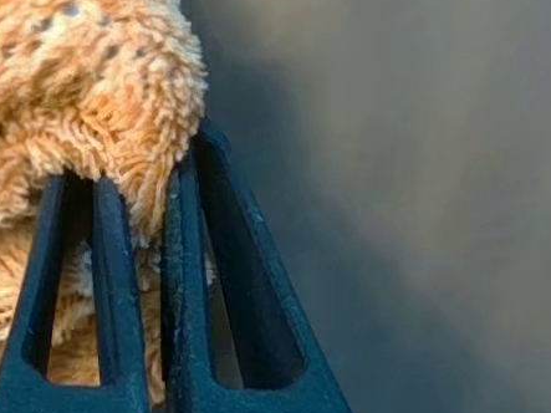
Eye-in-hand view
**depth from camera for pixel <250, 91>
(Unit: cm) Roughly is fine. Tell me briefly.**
Relative to the camera, pixel <250, 91> sits at a depth of 15 centimetres.

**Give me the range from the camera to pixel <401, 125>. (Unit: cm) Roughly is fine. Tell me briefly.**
In this image, the depth of pixel <401, 125> is roughly 14 centimetres.

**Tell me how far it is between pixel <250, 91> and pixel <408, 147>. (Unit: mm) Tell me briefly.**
In the real scene, pixel <250, 91> and pixel <408, 147> are separated by 30 millimetres, point to point.

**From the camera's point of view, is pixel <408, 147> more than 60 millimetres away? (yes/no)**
yes

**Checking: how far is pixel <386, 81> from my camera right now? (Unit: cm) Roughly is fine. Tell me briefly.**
In this image, the depth of pixel <386, 81> is roughly 14 centimetres.

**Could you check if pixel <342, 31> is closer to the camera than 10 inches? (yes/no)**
yes

